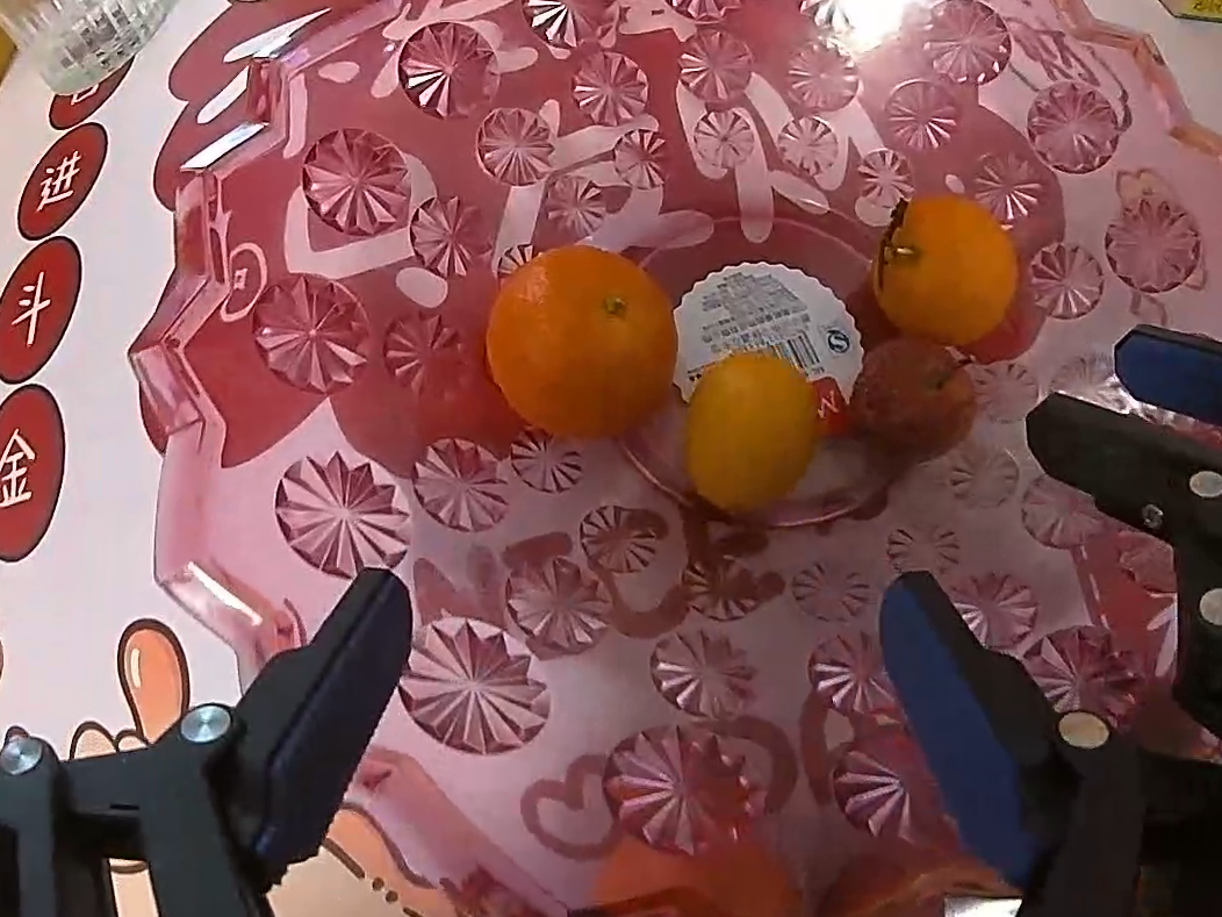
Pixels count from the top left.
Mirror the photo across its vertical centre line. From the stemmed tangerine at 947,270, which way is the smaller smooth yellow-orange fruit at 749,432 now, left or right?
right
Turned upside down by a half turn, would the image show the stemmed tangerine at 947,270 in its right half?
no
